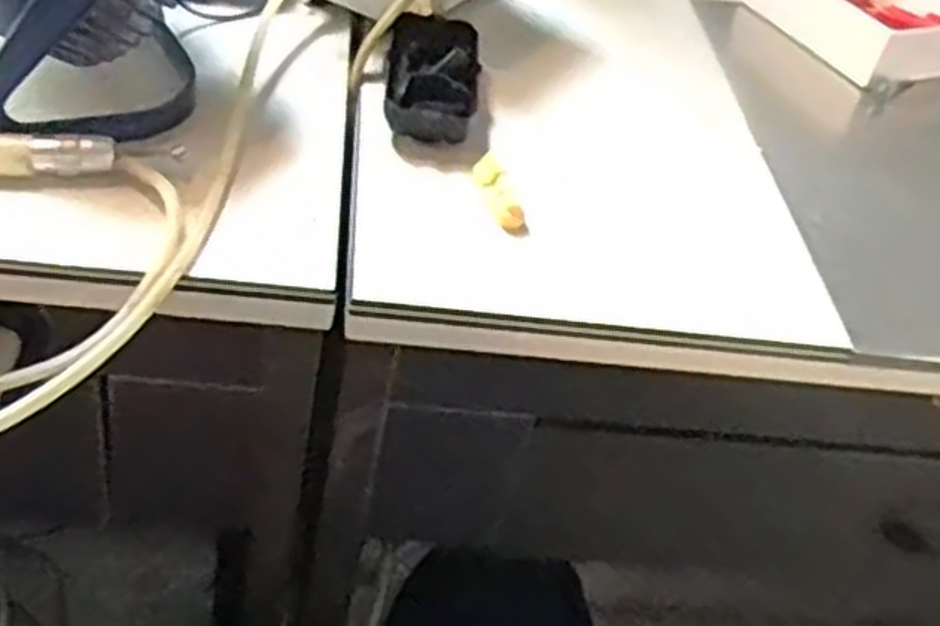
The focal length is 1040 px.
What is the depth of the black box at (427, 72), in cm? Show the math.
Edge pixels: (432, 14), (432, 145)
Physical size ≈ 7.4 cm
Apparent size = 145 - 14 = 131 px
Depth = focal length × physical size / apparent size = 1040 × 7.4 / 131 = 58.7 cm
